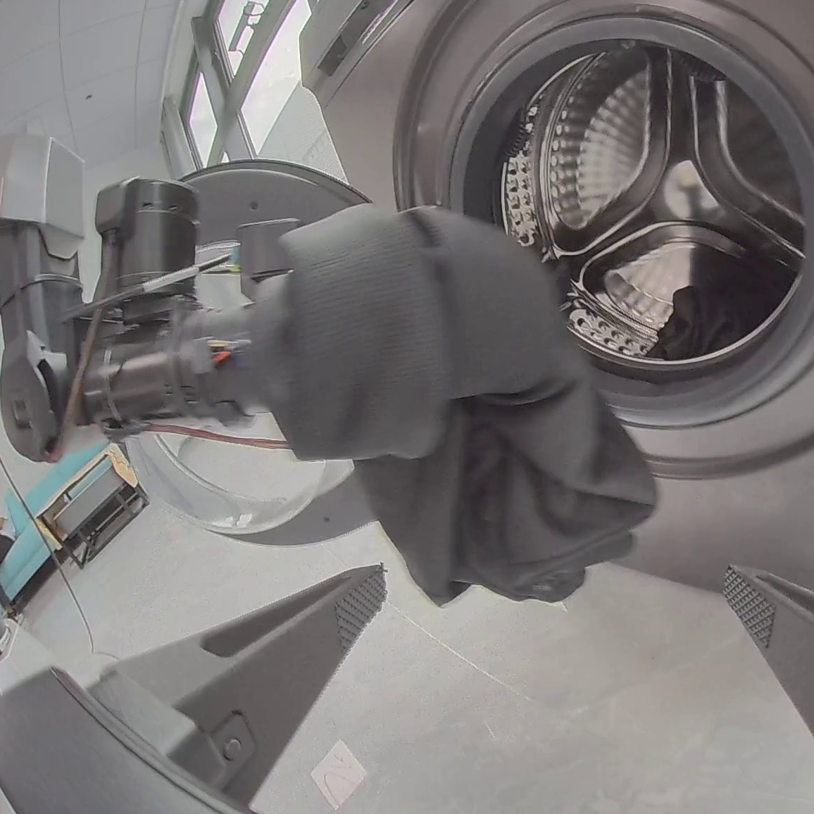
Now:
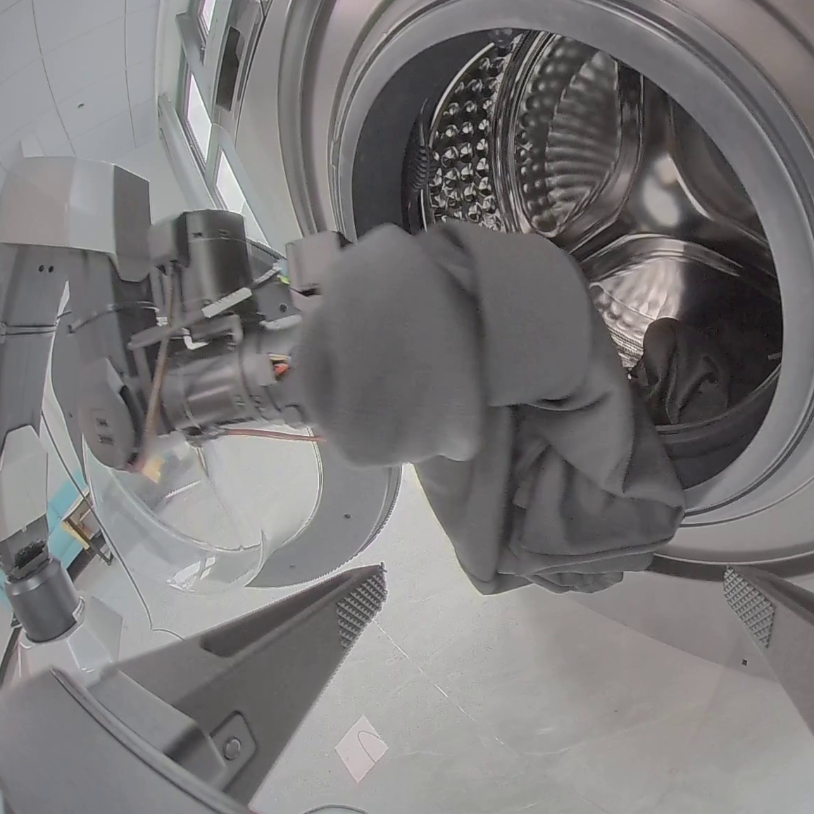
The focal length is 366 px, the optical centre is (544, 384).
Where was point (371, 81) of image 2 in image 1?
[525, 57]
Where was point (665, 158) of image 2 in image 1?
[686, 164]
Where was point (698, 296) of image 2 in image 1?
[710, 273]
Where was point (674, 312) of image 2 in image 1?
[691, 285]
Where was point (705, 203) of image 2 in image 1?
[720, 197]
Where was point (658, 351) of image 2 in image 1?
[685, 307]
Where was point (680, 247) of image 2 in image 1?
[694, 234]
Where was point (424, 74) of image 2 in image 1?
[556, 63]
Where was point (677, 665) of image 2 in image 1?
[706, 608]
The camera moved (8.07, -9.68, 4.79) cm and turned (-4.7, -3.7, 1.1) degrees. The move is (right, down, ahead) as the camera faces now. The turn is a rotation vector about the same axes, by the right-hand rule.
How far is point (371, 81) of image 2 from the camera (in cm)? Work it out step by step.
In image 1: (525, 57)
Lens distortion: too large to triangulate
Estimated depth ≈ 13.8 cm
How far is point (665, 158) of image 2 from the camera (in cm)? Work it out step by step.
In image 1: (686, 164)
Lens distortion: too large to triangulate
Estimated depth ≈ 33.2 cm
